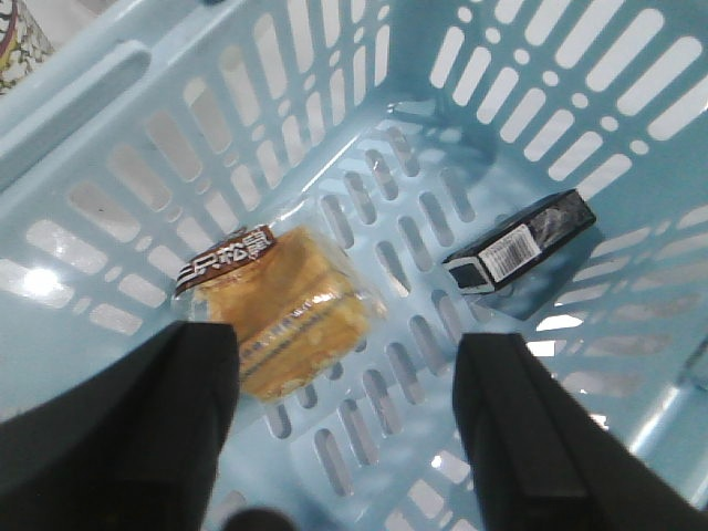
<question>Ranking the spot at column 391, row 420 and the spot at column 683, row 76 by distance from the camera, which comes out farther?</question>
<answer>the spot at column 391, row 420</answer>
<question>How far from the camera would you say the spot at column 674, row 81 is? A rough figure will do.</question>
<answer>24 cm</answer>
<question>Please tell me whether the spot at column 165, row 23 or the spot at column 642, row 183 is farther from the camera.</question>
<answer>the spot at column 642, row 183</answer>
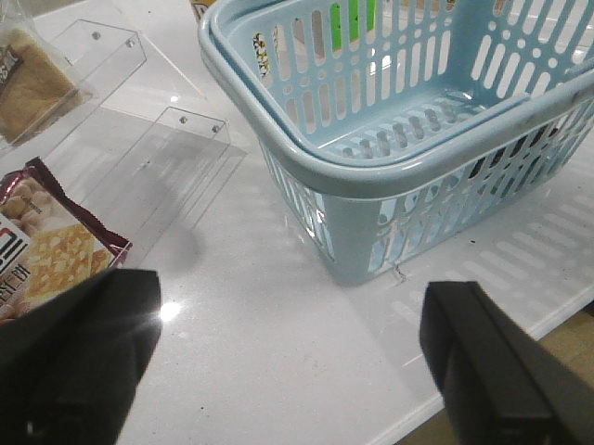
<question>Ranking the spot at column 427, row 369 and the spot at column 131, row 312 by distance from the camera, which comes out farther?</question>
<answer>the spot at column 427, row 369</answer>
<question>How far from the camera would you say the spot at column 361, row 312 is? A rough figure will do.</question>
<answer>39 cm</answer>
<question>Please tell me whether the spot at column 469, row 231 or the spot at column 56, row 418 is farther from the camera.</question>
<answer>the spot at column 469, row 231</answer>
